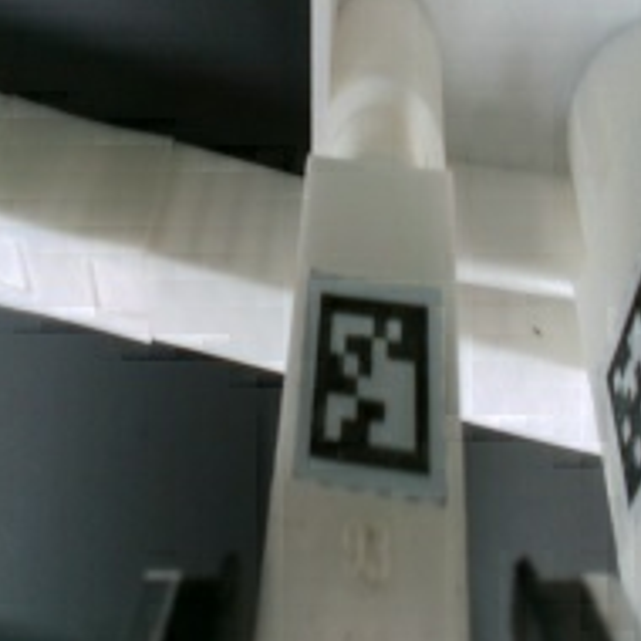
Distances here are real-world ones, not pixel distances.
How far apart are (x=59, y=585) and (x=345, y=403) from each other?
26.5 centimetres

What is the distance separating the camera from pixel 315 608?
69 mm

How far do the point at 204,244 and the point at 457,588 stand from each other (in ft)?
0.327

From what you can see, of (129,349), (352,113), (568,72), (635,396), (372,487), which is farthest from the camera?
(129,349)

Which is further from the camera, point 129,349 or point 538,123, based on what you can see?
point 129,349

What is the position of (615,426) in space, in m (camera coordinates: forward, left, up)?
(0.107, -0.060, -0.012)

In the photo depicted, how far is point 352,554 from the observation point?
7.1 cm

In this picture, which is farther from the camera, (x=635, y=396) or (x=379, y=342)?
(x=635, y=396)

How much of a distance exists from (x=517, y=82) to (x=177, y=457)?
16.2 centimetres

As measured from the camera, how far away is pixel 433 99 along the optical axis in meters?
0.129

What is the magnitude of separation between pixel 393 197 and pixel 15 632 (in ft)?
1.039

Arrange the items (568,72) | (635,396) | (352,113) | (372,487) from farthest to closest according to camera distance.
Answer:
(568,72) → (352,113) → (635,396) → (372,487)

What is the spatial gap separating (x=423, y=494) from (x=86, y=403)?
188 mm

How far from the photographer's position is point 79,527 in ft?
0.867

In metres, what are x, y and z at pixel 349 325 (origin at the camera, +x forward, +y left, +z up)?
(0.082, -0.004, 0.000)

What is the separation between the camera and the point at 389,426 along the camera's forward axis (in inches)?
3.02

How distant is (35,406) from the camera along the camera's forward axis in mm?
229

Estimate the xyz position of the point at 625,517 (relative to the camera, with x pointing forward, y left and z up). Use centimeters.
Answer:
(10.0, -5.8, -2.1)

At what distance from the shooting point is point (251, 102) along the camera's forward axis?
0.159 meters

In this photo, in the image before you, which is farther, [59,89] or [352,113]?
[59,89]

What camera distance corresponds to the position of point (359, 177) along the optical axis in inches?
3.60

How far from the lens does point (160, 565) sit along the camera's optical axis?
272mm

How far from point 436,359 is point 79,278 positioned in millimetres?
111
